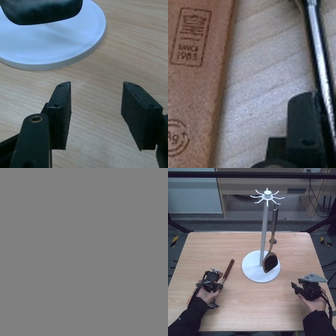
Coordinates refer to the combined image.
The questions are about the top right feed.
Prompt: How much distance separates the camera from the light wooden handle at <183, 72>?
Options: 0.064 meters | 0.197 meters | 0.346 meters | 0.112 meters
Response: 0.112 meters

Prompt: I want to know how far the thin metal shaft at <320, 56> is from the light wooden handle at <183, 72>.
Options: 0.098 meters | 0.046 meters | 0.021 meters
Response: 0.046 meters

Prompt: So how far is pixel <333, 61> from pixel <205, 124>?
Options: 0.089 meters | 0.160 meters | 0.028 meters | 0.050 meters
Response: 0.050 meters

